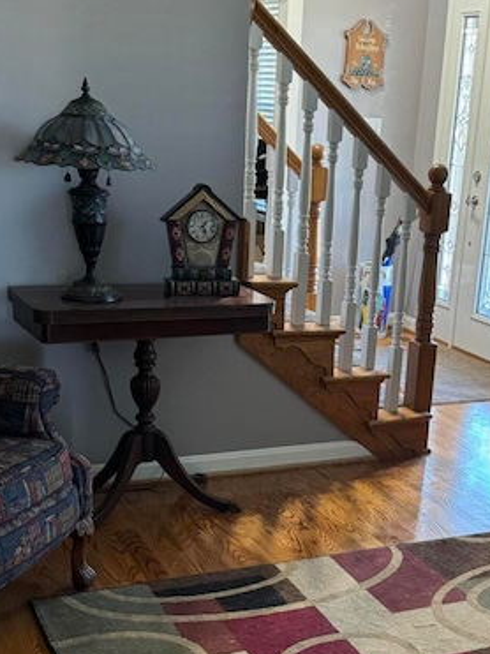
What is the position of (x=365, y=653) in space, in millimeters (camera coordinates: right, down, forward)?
(326, 882, 2752)

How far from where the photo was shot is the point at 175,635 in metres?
2.82

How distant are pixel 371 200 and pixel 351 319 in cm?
248

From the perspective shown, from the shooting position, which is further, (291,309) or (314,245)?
(314,245)

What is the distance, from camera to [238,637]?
9.23ft

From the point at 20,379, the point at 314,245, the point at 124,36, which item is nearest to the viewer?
the point at 20,379

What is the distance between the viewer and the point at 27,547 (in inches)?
107

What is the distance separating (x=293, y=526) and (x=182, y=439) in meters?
0.62

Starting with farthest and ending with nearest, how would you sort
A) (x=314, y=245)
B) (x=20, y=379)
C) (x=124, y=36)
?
(x=314, y=245)
(x=124, y=36)
(x=20, y=379)

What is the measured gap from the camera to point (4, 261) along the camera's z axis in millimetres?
3593

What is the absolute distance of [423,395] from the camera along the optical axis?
4.33m

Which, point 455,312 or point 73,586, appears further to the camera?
point 455,312

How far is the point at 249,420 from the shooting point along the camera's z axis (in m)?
4.06

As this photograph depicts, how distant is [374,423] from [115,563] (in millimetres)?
1388

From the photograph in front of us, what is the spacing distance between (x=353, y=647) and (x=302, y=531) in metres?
0.80

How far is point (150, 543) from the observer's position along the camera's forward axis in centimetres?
342

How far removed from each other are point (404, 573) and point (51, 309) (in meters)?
1.37

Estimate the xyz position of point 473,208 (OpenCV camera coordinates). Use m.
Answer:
(1.32, -0.67, 6.10)

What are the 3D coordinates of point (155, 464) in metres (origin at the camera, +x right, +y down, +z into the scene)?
(-0.34, 0.52, 3.96)

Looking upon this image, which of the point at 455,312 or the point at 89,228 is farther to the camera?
the point at 455,312

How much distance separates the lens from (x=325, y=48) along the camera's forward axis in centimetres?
629

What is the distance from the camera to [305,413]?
414 centimetres

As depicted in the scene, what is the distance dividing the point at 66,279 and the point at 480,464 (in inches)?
72.6
